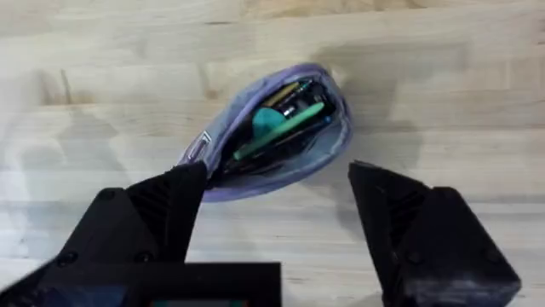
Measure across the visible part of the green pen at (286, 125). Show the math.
Actual span: about 11.1 cm
Opposite edges: (234, 157), (323, 104)
Span in pixels = sqrt((323 - 234)^2 + (157 - 104)^2) = 104 px
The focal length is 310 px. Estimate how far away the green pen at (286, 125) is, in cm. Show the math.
Distance from the camera = focal length * actual span / span in pixels = 310 * 11.1 / 104 = 33.1 cm
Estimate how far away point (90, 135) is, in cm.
42.2
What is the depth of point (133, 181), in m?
0.427
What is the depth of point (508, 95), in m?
0.345
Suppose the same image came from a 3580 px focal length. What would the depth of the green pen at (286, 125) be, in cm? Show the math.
Distance from the camera = focal length * actual span / span in pixels = 3580 * 11.1 / 104 = 382.1 cm
